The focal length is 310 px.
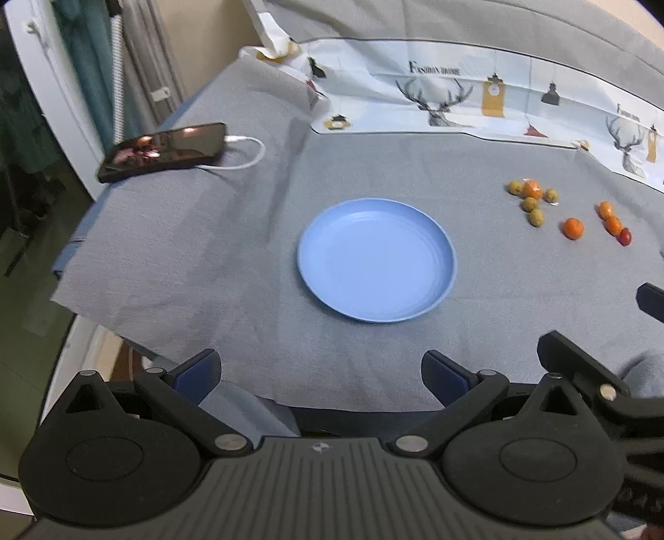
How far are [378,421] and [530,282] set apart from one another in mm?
279

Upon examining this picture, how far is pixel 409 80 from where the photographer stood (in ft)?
1.92

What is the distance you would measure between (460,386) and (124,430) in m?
0.11

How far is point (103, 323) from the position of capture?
19.8 cm

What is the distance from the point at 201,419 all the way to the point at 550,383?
0.11 meters

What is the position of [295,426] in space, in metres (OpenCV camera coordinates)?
(-0.029, 0.158, 0.299)

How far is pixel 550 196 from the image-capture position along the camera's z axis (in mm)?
437

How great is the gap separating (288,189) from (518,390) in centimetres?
43.8

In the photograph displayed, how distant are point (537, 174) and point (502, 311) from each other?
353 mm

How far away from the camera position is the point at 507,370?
29.8 centimetres

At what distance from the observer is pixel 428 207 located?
454 millimetres

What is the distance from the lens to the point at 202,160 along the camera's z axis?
0.963 ft

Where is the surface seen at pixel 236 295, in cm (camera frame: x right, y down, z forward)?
(-8.7, 1.9, 30.2)

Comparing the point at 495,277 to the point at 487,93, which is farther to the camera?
the point at 487,93

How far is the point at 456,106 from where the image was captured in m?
0.61

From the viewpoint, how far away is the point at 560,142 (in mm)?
517

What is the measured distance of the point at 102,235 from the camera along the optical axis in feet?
0.77

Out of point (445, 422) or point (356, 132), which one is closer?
point (445, 422)

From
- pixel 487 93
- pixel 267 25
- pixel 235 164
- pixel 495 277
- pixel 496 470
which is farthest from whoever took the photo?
pixel 487 93

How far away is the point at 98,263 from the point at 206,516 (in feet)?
0.85

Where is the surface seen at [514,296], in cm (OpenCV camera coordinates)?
(25.2, 2.7, 35.1)

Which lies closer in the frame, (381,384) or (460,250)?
(381,384)

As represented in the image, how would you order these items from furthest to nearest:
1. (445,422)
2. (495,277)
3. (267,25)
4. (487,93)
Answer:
(487,93) → (267,25) → (495,277) → (445,422)
